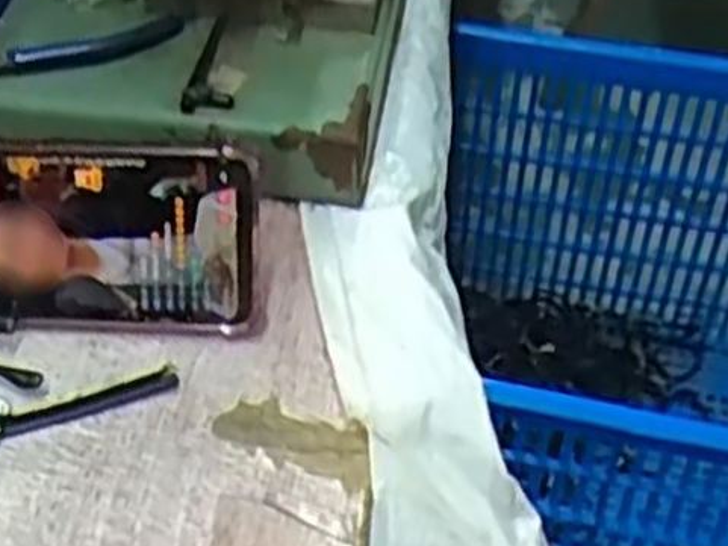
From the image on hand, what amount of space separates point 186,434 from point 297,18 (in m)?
0.20

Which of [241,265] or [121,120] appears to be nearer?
[241,265]

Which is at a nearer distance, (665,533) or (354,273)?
(354,273)

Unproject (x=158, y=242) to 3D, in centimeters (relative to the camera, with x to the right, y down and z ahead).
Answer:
(-7.9, -1.2, 45.0)

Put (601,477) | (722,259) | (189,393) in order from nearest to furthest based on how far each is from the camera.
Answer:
1. (189,393)
2. (601,477)
3. (722,259)

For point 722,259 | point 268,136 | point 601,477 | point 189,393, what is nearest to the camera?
point 189,393

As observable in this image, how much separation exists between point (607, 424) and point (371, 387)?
0.47 metres

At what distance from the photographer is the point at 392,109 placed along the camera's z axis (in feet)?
1.89

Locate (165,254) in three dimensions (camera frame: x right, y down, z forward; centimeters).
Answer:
(-7.7, -0.7, 45.3)

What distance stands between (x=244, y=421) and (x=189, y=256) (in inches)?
2.62

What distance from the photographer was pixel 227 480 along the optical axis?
426 millimetres

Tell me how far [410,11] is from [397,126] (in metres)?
0.09

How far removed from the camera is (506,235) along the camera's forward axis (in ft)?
4.78

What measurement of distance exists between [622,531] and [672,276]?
502mm

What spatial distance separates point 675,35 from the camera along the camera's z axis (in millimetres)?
1829

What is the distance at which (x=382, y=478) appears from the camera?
0.43m

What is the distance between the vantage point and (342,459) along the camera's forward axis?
436 mm

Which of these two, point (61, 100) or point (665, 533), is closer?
point (61, 100)

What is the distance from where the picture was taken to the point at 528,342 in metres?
1.41

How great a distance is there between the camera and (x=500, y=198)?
4.665 ft

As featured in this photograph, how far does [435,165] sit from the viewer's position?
0.56 meters

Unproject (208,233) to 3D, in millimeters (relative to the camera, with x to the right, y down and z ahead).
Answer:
(-60, -15, 448)

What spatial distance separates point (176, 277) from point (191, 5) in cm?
15.1
